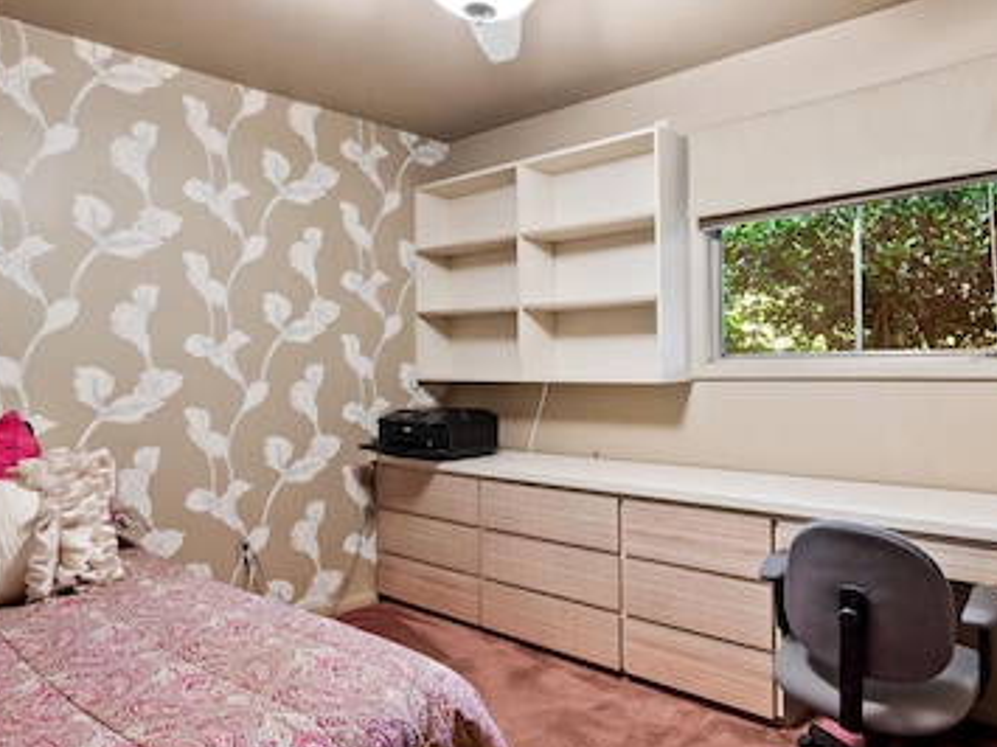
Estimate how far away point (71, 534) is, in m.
1.946
